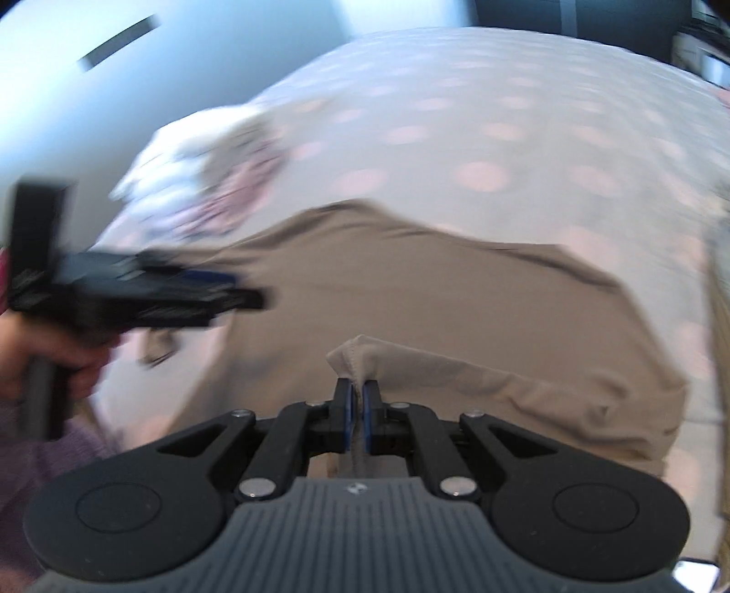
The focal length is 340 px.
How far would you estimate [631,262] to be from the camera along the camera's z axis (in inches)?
12.04

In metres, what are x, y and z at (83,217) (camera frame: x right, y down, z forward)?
(-1.363, -0.435, 1.216)

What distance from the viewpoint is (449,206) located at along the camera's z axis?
16.61 inches

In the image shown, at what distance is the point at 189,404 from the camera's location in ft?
1.141

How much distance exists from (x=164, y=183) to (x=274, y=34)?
6.500 feet

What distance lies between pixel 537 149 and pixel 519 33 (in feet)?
3.333

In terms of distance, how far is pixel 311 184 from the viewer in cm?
52.9

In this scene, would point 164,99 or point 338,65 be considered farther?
point 164,99

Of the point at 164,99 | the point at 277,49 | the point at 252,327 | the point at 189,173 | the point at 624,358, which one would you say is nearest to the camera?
the point at 624,358

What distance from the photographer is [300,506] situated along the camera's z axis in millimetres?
49

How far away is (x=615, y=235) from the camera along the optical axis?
0.332 meters

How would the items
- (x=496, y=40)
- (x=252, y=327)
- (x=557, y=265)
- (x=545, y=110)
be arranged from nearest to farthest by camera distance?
(x=557, y=265), (x=252, y=327), (x=545, y=110), (x=496, y=40)

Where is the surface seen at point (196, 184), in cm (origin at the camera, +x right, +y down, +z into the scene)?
(-25.9, -19.3, 46.7)

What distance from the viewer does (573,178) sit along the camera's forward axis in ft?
1.321

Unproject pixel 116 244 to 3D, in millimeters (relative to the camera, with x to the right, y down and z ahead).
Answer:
(-599, -151, 667)

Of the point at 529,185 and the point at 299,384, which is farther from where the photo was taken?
the point at 529,185

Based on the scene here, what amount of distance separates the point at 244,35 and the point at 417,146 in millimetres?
1875

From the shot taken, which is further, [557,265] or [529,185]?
[529,185]

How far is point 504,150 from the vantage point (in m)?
0.469

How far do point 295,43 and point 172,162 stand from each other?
2.097 metres

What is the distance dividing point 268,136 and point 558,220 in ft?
1.671

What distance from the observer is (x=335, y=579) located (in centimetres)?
3.4

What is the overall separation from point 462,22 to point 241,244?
2434 millimetres
